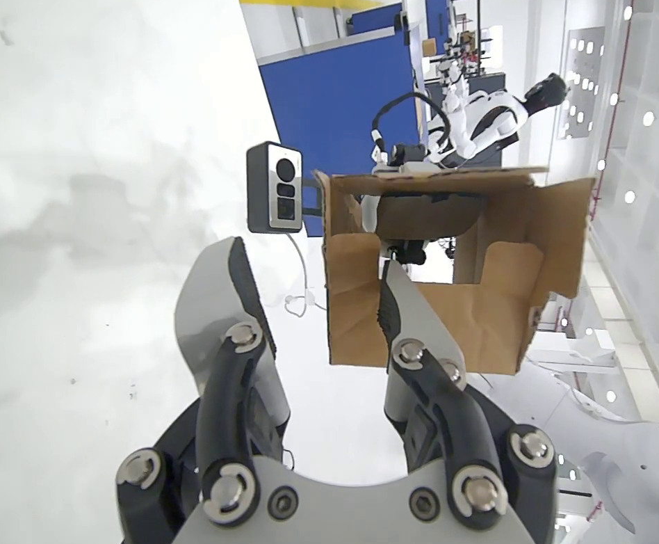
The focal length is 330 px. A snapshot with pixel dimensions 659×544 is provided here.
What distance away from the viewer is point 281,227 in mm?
254

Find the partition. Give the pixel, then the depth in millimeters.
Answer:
(331, 83), 943 millimeters

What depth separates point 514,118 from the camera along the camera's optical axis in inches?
74.51

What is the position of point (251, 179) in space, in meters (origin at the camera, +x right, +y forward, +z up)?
(-0.058, 0.252, 0.069)

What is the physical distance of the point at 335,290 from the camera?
0.13 meters

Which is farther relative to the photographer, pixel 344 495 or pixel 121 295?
pixel 121 295

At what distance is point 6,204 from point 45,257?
41mm

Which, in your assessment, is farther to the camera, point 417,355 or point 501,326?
point 501,326

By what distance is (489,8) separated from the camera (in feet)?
19.14

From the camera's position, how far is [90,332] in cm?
26.7

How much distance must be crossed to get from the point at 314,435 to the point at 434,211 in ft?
7.94

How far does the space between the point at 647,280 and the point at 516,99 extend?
6296 mm

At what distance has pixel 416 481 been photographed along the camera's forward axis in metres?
0.06

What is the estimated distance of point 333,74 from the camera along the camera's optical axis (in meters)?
0.93

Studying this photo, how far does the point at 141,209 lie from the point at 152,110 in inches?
3.70

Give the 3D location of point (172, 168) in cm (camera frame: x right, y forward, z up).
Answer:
(-15.5, 33.4, 10.2)

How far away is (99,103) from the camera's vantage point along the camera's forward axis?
269 millimetres

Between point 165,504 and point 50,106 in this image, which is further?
point 50,106
